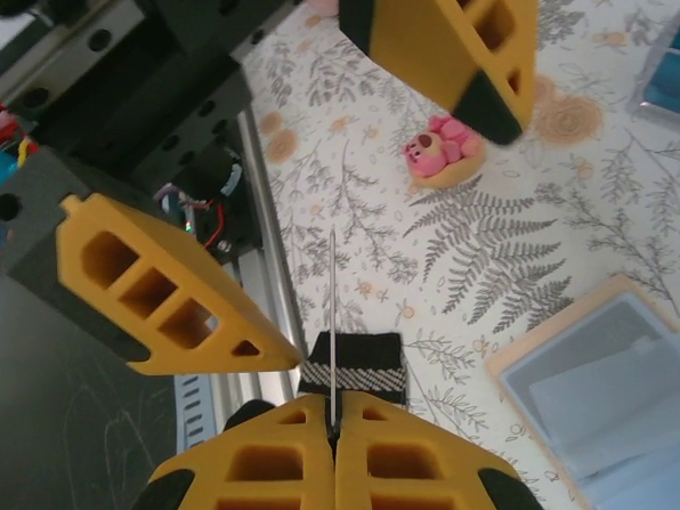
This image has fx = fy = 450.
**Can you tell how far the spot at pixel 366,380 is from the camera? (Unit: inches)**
It's about 12.9 in away.

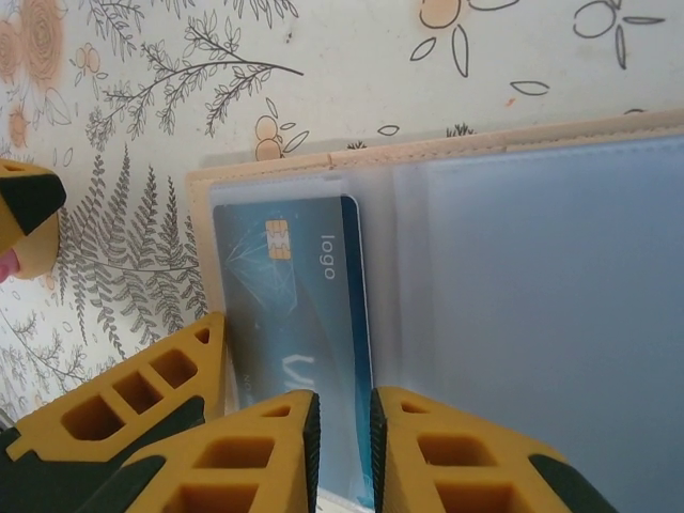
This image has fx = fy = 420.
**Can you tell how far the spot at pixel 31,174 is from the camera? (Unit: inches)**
It's about 6.3 in away.

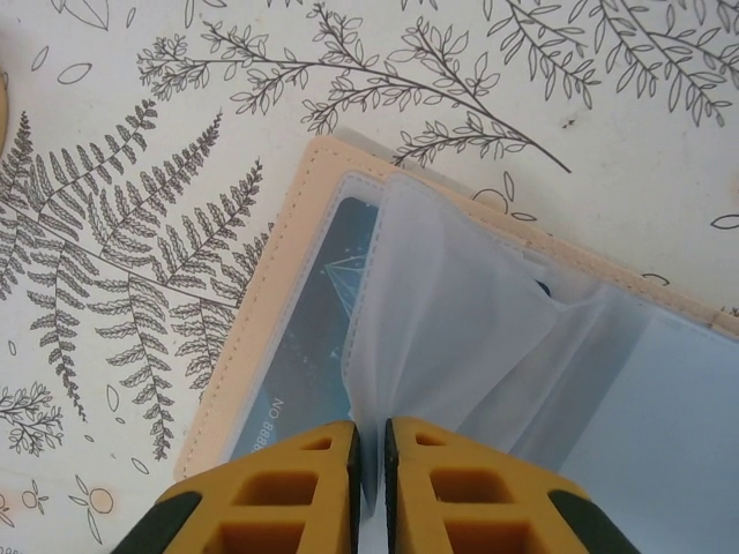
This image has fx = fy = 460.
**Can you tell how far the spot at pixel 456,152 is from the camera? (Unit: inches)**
It's about 4.5 in away.

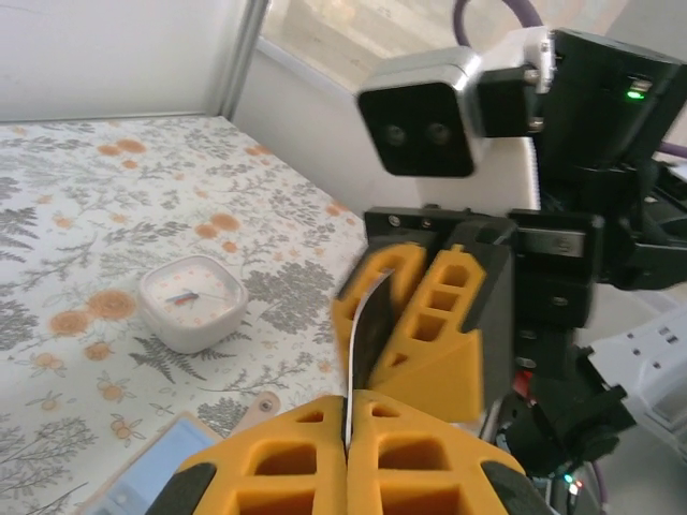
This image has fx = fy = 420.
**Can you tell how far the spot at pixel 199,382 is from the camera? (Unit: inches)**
It's about 15.2 in away.

